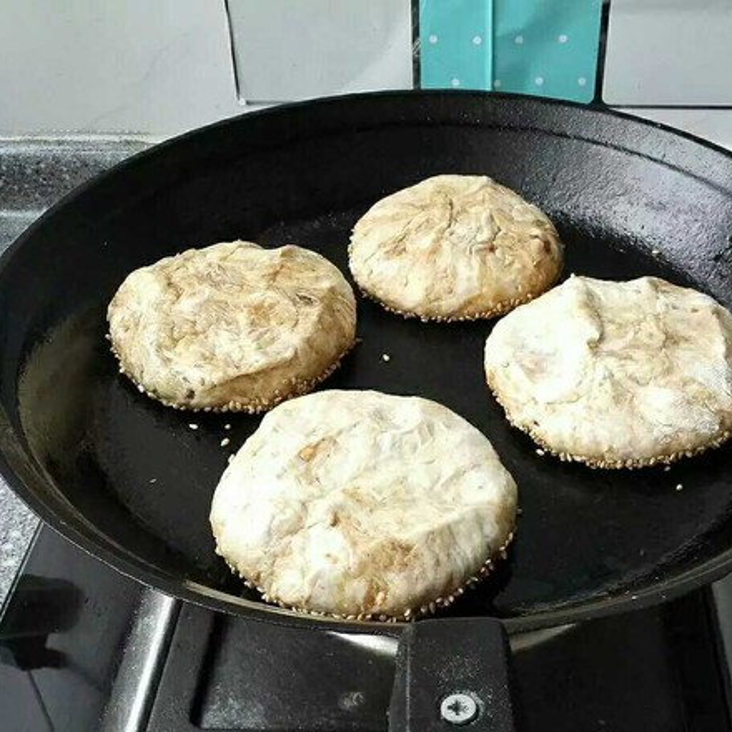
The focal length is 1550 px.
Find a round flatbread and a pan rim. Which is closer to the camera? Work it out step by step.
Round flatbread: pixel (363, 504), depth ≈ 54.6 cm
Pan rim: pixel (578, 611), depth ≈ 48.1 cm
Compare the depths: 48.1 < 54.6
Closer: pan rim
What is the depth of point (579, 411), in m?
0.597
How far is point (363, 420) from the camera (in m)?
0.576
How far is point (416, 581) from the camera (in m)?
0.528
